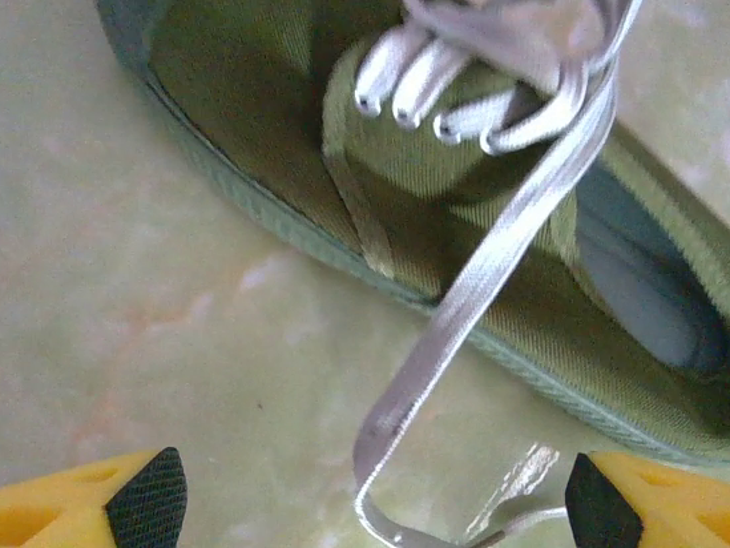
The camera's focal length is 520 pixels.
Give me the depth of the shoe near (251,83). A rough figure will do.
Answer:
Roughly 14 cm from the viewpoint.
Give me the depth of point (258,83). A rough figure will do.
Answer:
Roughly 14 cm from the viewpoint.
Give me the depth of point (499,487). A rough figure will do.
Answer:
Roughly 17 cm from the viewpoint.
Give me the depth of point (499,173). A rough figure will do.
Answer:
Roughly 13 cm from the viewpoint.
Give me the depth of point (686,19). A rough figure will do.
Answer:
Roughly 26 cm from the viewpoint.
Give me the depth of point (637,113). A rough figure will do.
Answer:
Roughly 23 cm from the viewpoint.
